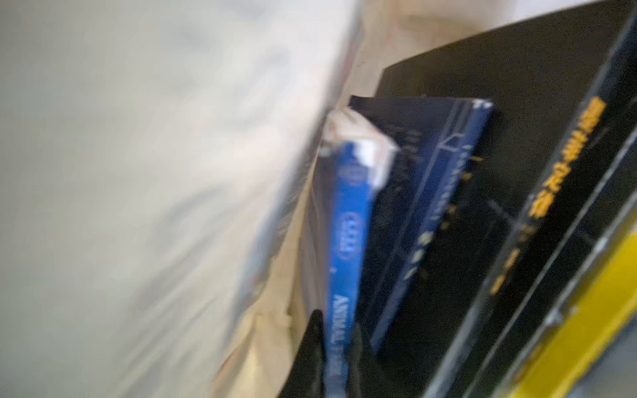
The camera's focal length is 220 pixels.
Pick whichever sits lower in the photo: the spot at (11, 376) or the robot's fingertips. The spot at (11, 376).
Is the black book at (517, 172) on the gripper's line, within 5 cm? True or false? False.
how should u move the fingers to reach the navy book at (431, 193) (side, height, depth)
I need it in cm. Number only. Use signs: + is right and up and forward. [4, 4, 3]
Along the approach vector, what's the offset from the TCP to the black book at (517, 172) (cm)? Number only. 1
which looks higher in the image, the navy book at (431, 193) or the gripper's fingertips The navy book at (431, 193).
